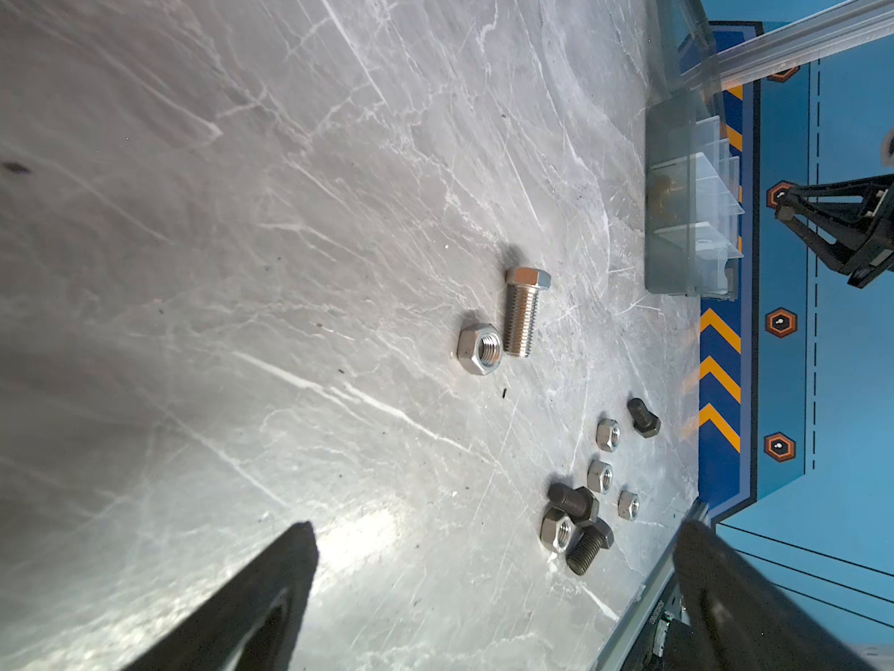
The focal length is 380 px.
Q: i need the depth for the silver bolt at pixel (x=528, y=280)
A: 21.7 cm
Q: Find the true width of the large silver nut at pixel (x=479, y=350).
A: 2.6 cm
